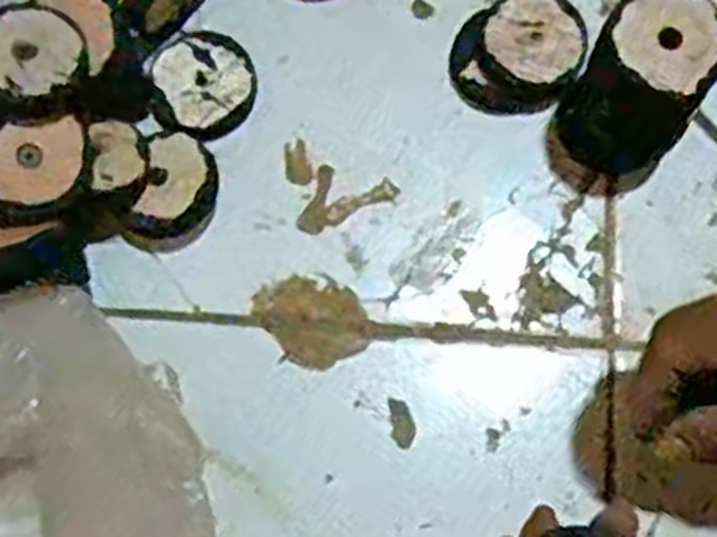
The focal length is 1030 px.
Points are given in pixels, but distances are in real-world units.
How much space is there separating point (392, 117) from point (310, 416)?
15.0 cm

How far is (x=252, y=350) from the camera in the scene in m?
0.477

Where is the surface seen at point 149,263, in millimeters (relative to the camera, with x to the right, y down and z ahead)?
(-97, -3, 481)

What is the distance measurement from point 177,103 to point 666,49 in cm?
22.2

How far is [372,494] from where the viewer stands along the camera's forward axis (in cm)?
46.5

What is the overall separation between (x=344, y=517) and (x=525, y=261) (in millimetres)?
146

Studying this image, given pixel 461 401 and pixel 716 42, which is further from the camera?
pixel 461 401

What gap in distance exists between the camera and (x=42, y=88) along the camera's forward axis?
0.414 metres

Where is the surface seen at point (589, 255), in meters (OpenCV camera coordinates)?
(0.110, -0.006, 0.491)

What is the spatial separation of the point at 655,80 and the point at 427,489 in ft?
0.664

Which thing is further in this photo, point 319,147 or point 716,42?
point 319,147

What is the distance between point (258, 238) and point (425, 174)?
8.6 cm

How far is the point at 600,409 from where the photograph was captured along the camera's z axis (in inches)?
18.58

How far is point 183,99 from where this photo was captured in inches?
19.37

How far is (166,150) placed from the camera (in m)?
0.479

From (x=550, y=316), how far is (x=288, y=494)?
0.146m

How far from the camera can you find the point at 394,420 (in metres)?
0.471

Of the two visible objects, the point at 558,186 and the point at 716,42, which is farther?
the point at 558,186

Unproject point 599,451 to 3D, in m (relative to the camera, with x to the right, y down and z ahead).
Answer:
(0.109, 0.083, 0.469)

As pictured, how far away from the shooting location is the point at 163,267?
0.481 meters

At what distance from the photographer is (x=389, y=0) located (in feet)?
1.700
